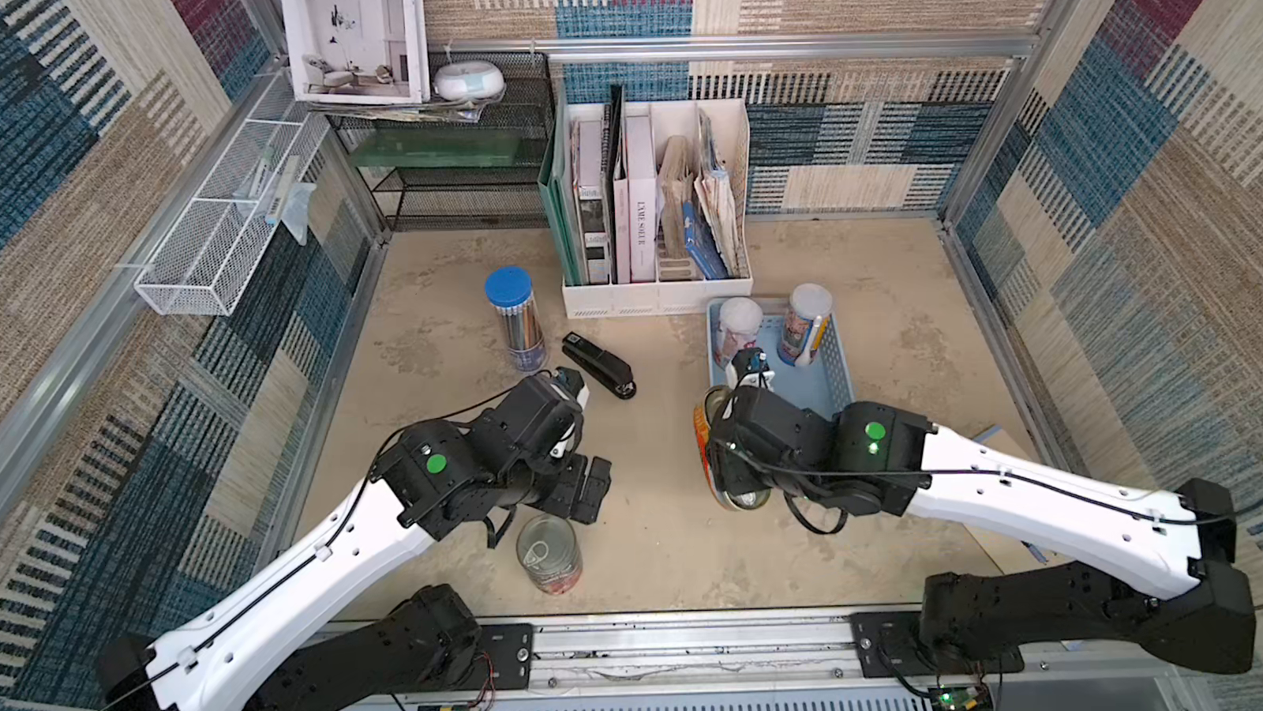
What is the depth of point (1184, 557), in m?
0.406
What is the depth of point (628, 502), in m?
0.875
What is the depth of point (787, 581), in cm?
80.6
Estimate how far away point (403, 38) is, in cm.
80.6
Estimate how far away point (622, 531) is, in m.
0.859
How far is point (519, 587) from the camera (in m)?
0.805
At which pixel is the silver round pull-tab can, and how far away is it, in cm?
(547, 547), 73.5 cm
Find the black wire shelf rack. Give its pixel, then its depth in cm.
(444, 165), 99.4 cm
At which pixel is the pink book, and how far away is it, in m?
(637, 239), 1.013 m
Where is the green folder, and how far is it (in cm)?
(557, 176), 84.7 cm
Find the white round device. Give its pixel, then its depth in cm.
(462, 80), 87.4 cm
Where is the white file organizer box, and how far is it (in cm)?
(658, 197), 95.7 cm
